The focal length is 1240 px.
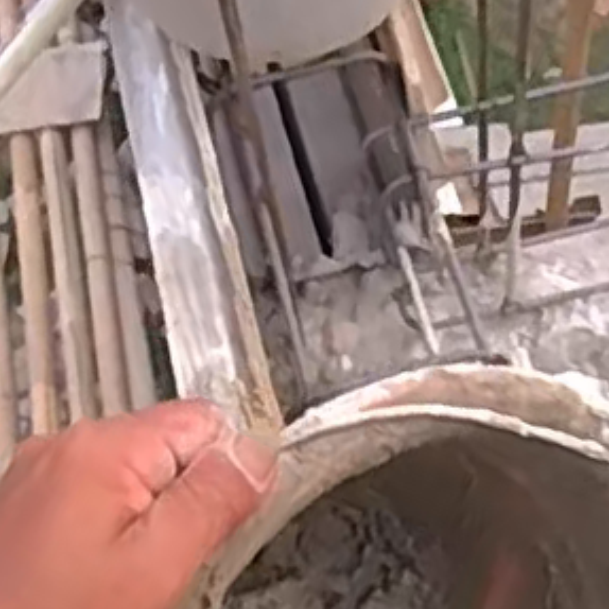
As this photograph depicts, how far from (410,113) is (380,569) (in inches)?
14.63

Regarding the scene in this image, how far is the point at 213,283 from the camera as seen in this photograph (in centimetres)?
74.0

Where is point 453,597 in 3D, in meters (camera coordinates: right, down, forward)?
(0.067, 0.131, 0.556)

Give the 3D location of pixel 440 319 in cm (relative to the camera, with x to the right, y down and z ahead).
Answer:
(10.5, 1.1, 95.2)

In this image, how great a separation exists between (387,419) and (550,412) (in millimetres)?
70

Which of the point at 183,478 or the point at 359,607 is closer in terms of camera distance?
the point at 183,478

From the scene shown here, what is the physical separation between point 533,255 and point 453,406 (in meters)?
0.589

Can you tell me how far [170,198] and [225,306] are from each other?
9.0 cm

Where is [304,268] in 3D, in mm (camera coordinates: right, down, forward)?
(0, -29, 974)

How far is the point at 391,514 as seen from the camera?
559mm

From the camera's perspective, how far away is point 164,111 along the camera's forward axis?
0.822m

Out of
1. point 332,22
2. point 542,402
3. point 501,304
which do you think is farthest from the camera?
point 501,304

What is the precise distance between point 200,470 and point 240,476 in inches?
0.45

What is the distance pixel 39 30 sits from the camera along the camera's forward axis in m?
0.846

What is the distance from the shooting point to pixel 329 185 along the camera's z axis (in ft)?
3.442

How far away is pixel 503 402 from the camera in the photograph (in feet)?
1.367

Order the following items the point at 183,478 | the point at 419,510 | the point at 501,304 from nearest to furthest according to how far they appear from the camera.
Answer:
the point at 183,478
the point at 419,510
the point at 501,304

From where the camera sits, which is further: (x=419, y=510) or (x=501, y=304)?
(x=501, y=304)

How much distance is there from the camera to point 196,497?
34.2 centimetres

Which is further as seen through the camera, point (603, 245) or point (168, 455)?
point (603, 245)

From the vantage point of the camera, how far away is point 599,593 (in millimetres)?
499

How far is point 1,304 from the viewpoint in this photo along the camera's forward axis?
109.80 inches

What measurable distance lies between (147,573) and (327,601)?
220 millimetres
